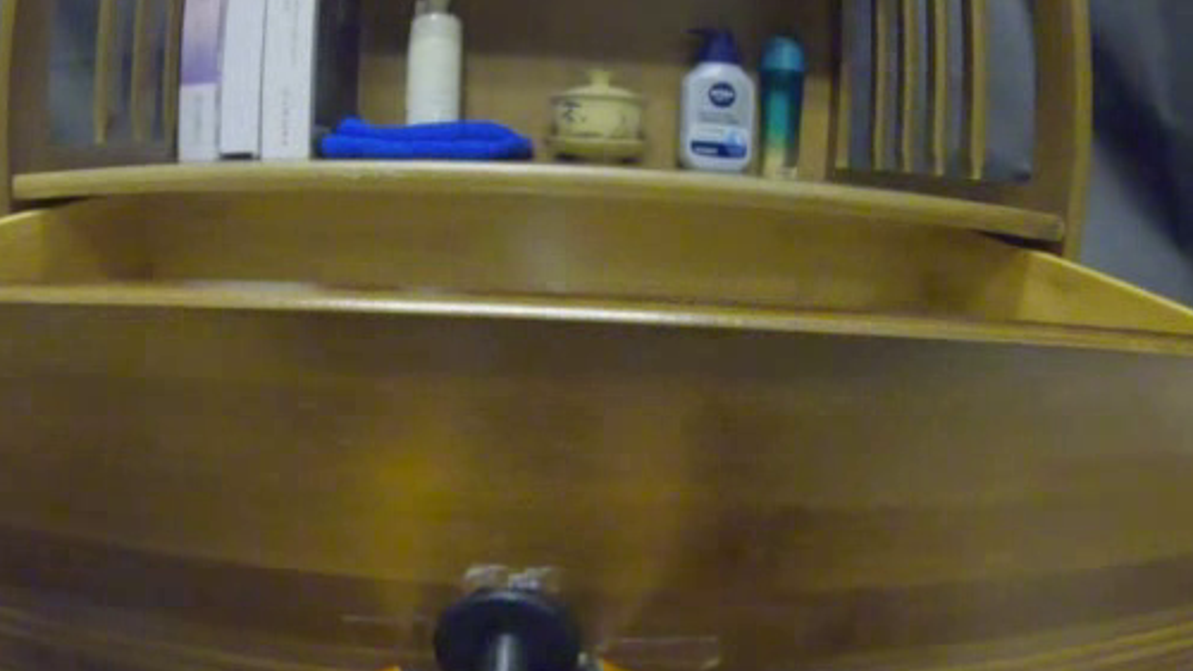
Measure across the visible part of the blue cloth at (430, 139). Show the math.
Actual size: about 15.0 cm
Endpoints: (320, 139), (528, 139)
Size in pixels = 528 - 320 = 208 px
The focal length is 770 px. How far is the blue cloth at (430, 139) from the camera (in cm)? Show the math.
Distance = focal length * actual size / size in pixels = 770 * 15.0 / 208 = 55.5 cm
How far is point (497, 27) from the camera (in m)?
0.611
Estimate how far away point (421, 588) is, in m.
0.146
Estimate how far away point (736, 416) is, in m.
0.136
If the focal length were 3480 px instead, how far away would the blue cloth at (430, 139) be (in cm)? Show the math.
Distance = focal length * actual size / size in pixels = 3480 * 15.0 / 208 = 251.0 cm
